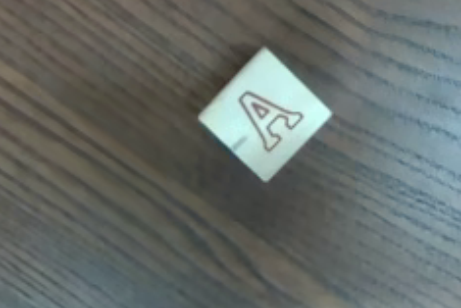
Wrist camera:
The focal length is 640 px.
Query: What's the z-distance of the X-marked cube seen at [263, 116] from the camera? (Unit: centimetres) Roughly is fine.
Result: 19 centimetres
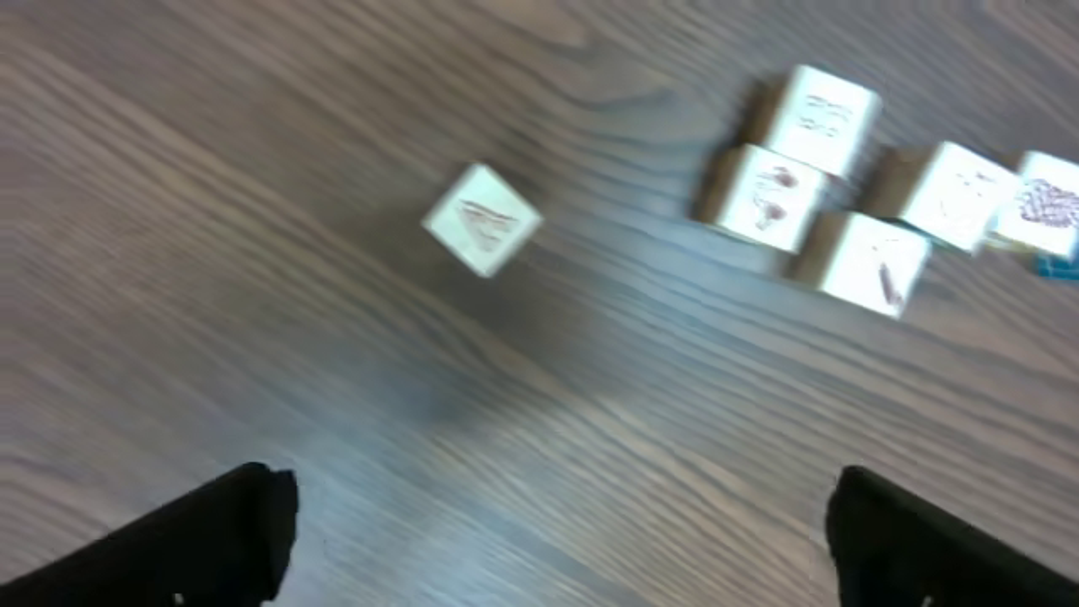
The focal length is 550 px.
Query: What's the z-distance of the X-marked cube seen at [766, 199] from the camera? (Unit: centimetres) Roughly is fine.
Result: 19 centimetres
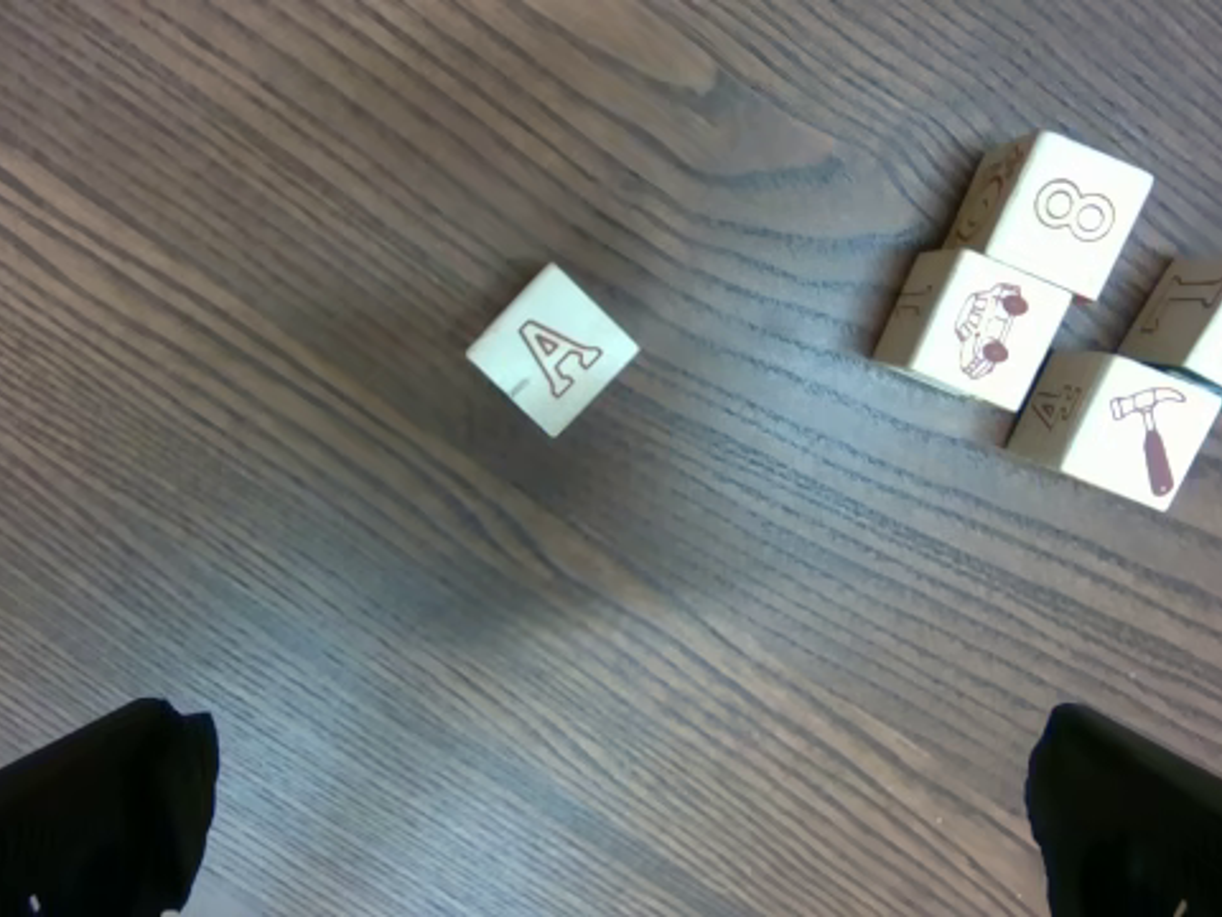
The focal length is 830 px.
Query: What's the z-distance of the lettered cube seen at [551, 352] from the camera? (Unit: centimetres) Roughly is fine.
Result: 19 centimetres
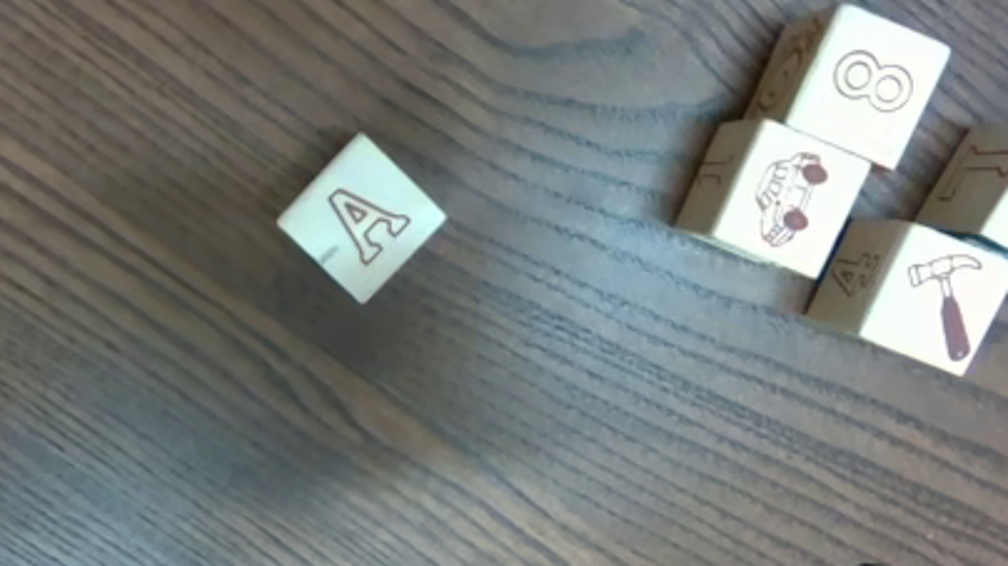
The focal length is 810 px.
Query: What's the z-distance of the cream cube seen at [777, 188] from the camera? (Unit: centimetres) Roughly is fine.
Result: 19 centimetres
